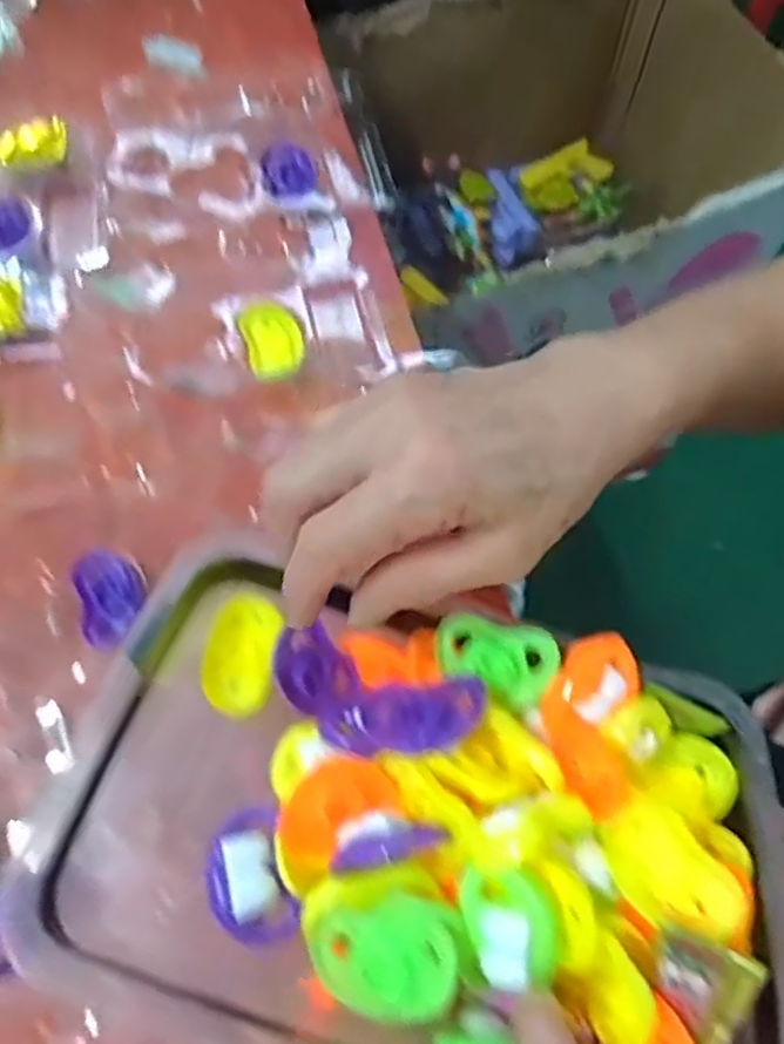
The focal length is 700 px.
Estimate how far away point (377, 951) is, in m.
0.209
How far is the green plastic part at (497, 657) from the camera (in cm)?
26.7
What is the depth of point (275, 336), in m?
0.409
